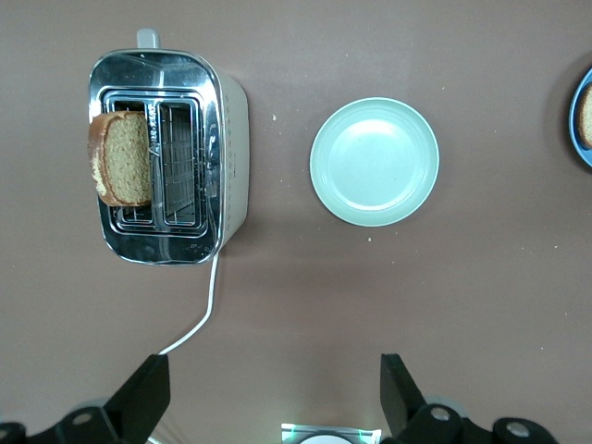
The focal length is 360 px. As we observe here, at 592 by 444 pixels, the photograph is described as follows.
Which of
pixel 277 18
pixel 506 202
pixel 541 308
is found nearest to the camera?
pixel 277 18

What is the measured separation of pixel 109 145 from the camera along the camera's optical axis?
368 millimetres

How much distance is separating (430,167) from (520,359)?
1.322ft

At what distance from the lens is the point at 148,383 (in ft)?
0.425

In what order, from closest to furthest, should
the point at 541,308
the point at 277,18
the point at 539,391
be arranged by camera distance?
the point at 277,18, the point at 541,308, the point at 539,391

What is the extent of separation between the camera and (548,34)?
0.524 m

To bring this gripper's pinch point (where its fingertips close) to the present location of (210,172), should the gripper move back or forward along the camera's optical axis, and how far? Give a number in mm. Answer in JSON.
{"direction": "forward", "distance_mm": 245}

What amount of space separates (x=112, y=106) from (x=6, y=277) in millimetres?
480

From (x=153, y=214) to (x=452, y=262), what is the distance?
0.482 meters

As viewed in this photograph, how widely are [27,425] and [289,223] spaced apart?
2.300 ft

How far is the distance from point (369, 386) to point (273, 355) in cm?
19.3

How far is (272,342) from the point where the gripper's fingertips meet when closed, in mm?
526

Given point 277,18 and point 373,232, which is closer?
point 277,18

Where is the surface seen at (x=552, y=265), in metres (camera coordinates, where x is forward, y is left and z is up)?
(0.607, -0.433, -0.068)

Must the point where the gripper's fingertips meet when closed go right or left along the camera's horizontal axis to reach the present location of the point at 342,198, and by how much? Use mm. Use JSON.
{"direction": "right", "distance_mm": 81}

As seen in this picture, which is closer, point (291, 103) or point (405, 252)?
point (291, 103)

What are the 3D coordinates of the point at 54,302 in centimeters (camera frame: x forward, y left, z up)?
(66.5, 45.9, -14.2)

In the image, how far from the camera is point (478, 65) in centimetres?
53.7

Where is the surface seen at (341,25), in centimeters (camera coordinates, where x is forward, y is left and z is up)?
(53.2, -6.4, 30.0)

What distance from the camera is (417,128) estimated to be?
547 millimetres

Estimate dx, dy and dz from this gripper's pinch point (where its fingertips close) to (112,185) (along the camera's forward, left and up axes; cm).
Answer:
(21.4, 18.8, 10.5)

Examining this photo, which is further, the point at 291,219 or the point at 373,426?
the point at 373,426

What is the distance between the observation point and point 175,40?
54.6 cm

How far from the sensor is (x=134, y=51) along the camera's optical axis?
382mm

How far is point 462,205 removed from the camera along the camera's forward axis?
590mm

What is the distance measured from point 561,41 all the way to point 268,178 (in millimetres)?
483

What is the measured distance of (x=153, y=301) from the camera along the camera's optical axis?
25.81 inches
